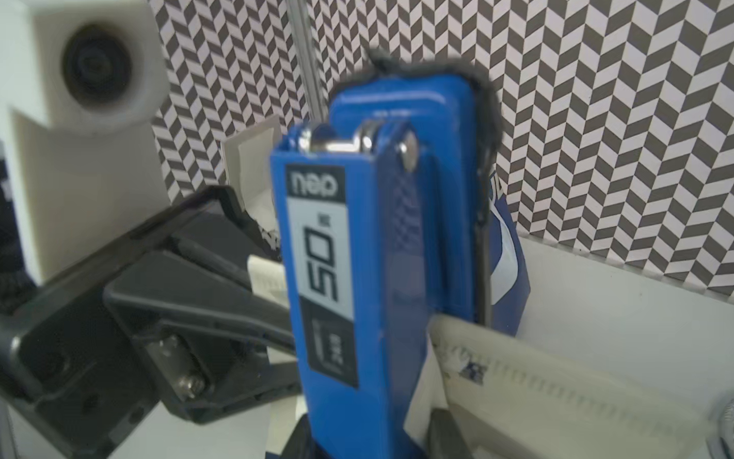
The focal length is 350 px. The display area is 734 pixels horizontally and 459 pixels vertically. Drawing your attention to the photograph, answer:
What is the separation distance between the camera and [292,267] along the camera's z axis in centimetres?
6.6

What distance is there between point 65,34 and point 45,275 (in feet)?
0.219

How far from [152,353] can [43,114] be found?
74 mm

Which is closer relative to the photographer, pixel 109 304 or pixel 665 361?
pixel 109 304

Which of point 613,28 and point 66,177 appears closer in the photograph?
point 66,177

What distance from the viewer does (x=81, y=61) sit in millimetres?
88

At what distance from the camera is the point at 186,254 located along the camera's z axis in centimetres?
12.0

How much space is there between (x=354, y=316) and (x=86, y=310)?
9.4cm

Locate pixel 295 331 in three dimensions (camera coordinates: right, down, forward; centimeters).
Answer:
(-1.5, 1.9, 7.0)

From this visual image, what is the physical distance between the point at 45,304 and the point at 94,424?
44 mm

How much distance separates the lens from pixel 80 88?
0.288ft

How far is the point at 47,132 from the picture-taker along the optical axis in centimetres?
8.9

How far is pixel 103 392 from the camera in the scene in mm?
111

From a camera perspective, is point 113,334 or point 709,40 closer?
point 113,334

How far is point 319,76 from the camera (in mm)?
765

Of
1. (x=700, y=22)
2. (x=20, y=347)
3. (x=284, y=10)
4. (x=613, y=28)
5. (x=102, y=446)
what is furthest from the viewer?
(x=284, y=10)

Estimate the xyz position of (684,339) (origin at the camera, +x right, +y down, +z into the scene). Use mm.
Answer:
(405, 132, 472)

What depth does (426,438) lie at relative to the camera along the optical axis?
3.11 inches

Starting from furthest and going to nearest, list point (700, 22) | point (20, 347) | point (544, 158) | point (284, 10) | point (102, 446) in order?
point (284, 10), point (544, 158), point (700, 22), point (102, 446), point (20, 347)

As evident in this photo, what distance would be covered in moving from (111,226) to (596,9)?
1.769 ft

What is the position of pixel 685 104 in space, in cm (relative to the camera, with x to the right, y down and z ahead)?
(36.9, -13.7, 42.7)

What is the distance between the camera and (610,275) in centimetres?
56.8
